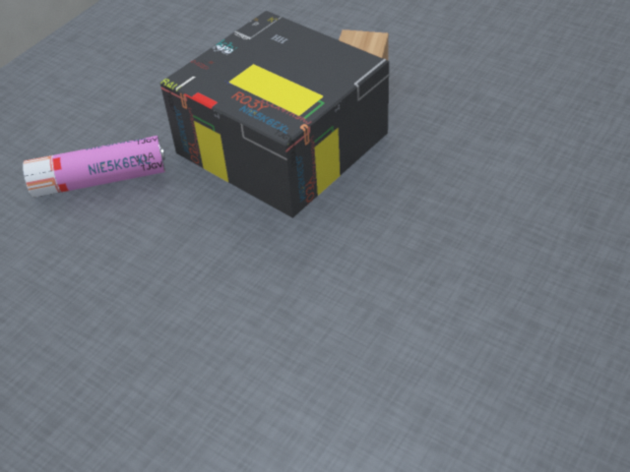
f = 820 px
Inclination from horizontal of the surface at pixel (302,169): 90°
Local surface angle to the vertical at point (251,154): 0°
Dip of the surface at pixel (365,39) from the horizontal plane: 0°
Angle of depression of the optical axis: 47°
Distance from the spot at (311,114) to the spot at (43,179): 13 centimeters
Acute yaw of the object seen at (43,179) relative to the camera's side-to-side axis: 13°
